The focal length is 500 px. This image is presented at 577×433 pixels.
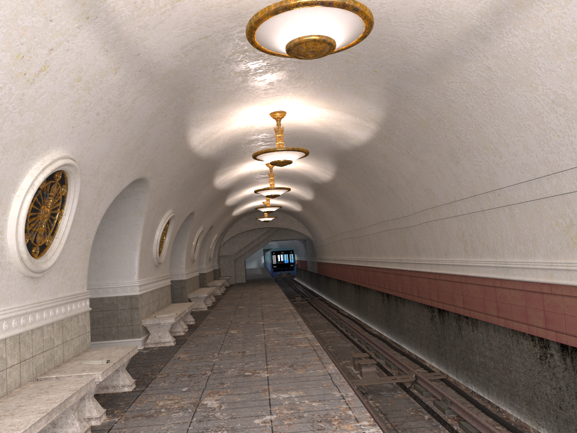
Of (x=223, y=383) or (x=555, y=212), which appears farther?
(x=223, y=383)

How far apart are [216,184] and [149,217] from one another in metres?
4.37

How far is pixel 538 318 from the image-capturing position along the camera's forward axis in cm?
614

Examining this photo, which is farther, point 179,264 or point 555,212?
point 179,264

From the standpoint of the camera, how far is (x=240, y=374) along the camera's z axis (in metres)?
6.54

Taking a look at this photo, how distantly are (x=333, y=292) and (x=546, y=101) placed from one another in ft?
64.2

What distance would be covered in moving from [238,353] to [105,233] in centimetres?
328

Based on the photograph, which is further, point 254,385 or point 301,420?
point 254,385

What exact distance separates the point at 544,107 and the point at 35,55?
4.53 m

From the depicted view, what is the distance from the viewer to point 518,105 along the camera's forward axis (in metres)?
5.22

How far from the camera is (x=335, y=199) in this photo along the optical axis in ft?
52.3

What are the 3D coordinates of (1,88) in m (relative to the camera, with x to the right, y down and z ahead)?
(-2.00, -0.89, 3.48)

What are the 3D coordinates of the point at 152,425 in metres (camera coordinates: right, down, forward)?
(-1.28, 1.97, 4.71)

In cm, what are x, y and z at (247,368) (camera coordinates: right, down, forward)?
(-57, 208, 684)

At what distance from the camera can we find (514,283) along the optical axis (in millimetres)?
6678

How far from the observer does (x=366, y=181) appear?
11712 mm

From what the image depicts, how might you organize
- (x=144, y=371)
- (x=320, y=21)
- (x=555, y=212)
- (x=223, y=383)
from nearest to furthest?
(x=320, y=21) → (x=555, y=212) → (x=223, y=383) → (x=144, y=371)

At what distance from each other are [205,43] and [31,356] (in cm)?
358

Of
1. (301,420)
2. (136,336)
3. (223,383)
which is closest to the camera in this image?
(301,420)

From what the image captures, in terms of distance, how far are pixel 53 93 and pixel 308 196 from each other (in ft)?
48.5

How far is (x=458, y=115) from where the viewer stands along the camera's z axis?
632 centimetres

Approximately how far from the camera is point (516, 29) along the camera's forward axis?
440 cm

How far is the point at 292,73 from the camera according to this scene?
6945mm
